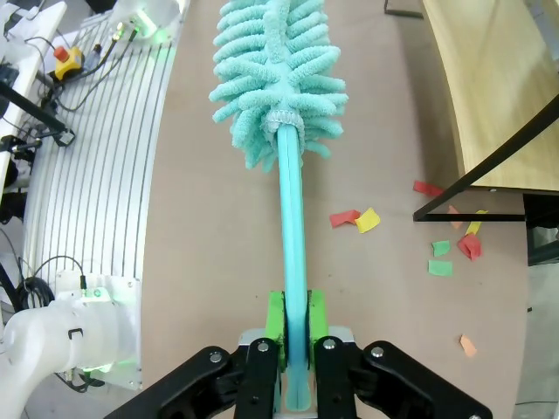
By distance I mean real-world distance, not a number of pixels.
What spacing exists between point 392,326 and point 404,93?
1.115ft

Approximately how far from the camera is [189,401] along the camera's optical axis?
0.09 metres

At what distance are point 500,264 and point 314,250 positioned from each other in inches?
10.79

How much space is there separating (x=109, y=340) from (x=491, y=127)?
59.4 centimetres

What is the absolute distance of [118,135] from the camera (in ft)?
1.96

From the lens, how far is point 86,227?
0.58 metres

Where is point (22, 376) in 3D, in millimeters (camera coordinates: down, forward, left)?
(199, 274, 311)

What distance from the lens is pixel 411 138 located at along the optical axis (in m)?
0.42

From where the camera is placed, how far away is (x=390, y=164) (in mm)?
423

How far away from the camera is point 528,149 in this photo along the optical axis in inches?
9.13

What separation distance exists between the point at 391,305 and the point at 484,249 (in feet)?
0.51

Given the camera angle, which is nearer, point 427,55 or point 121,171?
point 427,55

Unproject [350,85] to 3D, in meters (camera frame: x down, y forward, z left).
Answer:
(-0.206, 0.454, -0.124)

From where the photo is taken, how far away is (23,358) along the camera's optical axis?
0.29 m

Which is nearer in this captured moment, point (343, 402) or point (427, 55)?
point (343, 402)

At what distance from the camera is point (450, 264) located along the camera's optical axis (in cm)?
38.3

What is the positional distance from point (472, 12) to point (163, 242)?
1.799 ft

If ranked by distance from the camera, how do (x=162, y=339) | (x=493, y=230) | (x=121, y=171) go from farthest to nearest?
1. (x=121, y=171)
2. (x=162, y=339)
3. (x=493, y=230)

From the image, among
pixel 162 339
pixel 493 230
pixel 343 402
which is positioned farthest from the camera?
pixel 162 339

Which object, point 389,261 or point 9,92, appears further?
point 9,92

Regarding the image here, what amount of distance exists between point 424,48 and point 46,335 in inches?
27.91

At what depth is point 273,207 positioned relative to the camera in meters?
0.46

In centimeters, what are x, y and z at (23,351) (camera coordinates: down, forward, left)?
(16.9, 29.1, 31.3)
